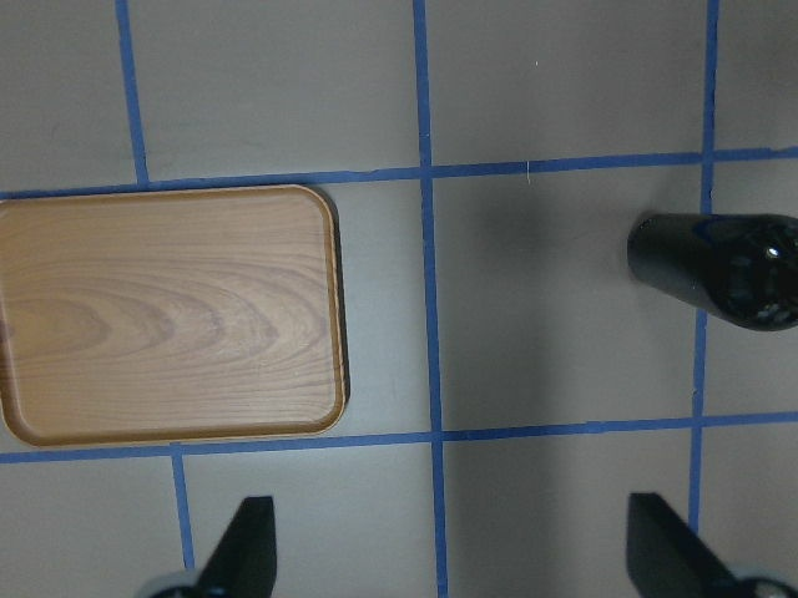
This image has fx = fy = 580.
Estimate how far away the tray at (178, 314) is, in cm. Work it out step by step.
Physical span ≈ 22.4 cm
Edge pixels: (163, 192), (175, 438)
Apparent span = √((175 - 163)² + (438 - 192)²) = 246 px
Depth = focal length × physical span / apparent span = 580 × 22.4 / 246 = 52.8 cm
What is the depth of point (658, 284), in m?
0.450
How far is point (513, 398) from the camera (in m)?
0.530
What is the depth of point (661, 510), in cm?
13.4
